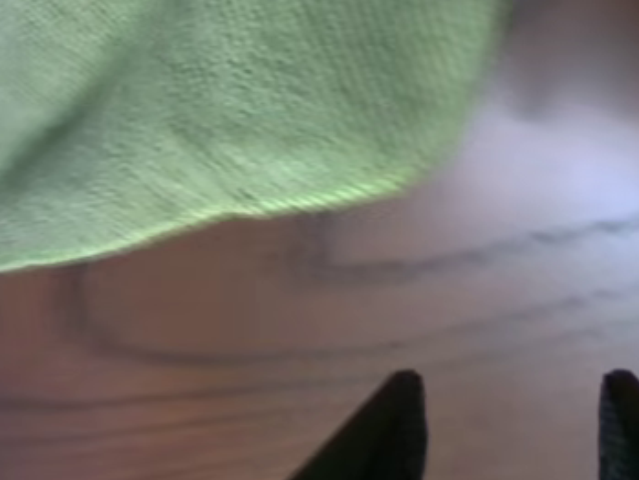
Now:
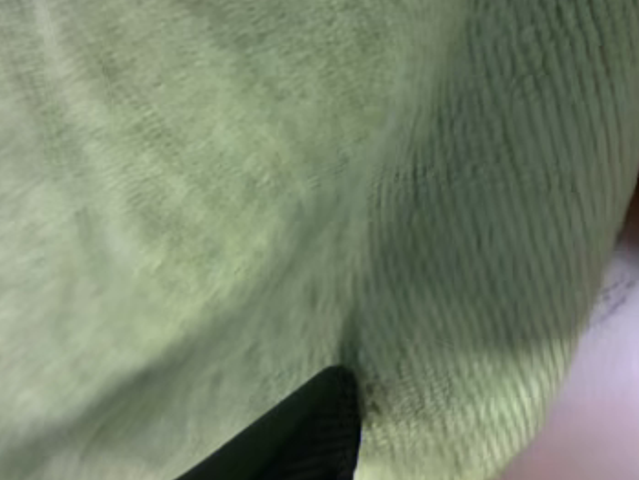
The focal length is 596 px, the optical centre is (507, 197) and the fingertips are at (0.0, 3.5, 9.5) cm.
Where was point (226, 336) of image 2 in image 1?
[129, 68]
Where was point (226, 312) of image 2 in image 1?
[128, 44]
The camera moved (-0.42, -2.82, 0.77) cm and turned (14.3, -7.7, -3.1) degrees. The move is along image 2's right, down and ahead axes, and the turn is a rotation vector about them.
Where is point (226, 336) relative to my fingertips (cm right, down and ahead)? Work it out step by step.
Same point in image 1: (129, 68)
Lens distortion: small
Without the rotation = (129, 68) rotated by (-14.3, 7.7, 3.1) degrees = (244, 206)
Parallax in y = 206 - 336 = -130 px
Pixels from centre = 206 - 197 = 9 px
Depth = (focal length * move down - pixels from centre * move ahead) / parallax = (596 * (-2.82) - 9 * 0.77) / (-130) = (-1680.72 - 6.93) / (-130) = -1687.65 / (-130) = 13.0 cm
Right of the camera = (x - centre x) * depth / focal length = (226 - 507) * 13.0 / 596 = -6.1 cm
Down from the camera = (y - centre y) * depth / focal length = (336 - 197) * 13.0 / 596 = 3.0 cm
Offset = (right, down, depth) - fingertips = (-6.1, 3.0, 13.0) - (0.0, 3.5, 9.5) = (-6.1, -0.5, 3.5) cm
Between the fingers? no
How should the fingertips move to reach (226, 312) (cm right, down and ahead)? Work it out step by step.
Same point in image 1: (128, 44)
Lens distortion: small
Without the rotation = (128, 44) rotated by (-14.3, 7.7, 3.1) degrees = (247, 185)
Parallax in y = 185 - 312 = -127 px
Pixels from centre = 185 - 197 = -12 px
Depth = (focal length * move down - pixels from centre * move ahead) / parallax = (596 * (-2.82) - (-12) * 0.77) / (-127) = (-1680.72 - (-9.24)) / (-127) = -1671.48 / (-127) = 13.2 cm
Right of the camera = (x - centre x) * depth / focal length = (226 - 507) * 13.2 / 596 = -6.2 cm
Down from the camera = (y - centre y) * depth / focal length = (312 - 197) * 13.2 / 596 = 2.5 cm
Offset = (right, down, depth) - fingertips = (-6.2, 2.5, 13.2) - (0.0, 3.5, 9.5) = (-6.2, -1.0, 3.7) cm
Between the fingers? no
